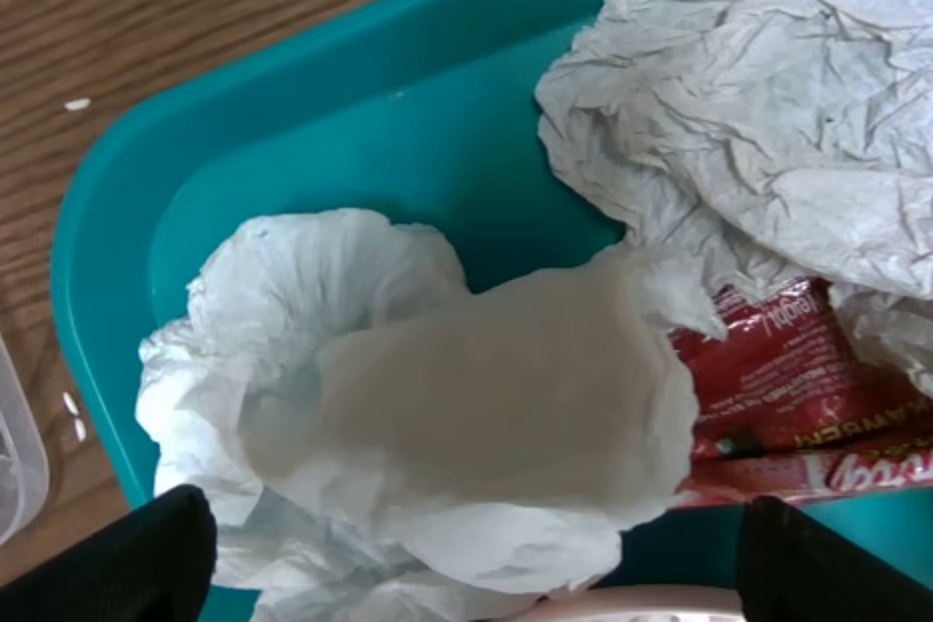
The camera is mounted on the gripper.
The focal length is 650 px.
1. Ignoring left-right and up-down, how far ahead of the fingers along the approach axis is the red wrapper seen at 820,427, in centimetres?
That'd be 2.8 cm.
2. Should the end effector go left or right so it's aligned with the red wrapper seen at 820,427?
Easy: right.
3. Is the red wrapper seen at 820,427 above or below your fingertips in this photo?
In the photo, the red wrapper seen at 820,427 is above the fingertips.
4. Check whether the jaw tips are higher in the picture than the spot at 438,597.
Yes.
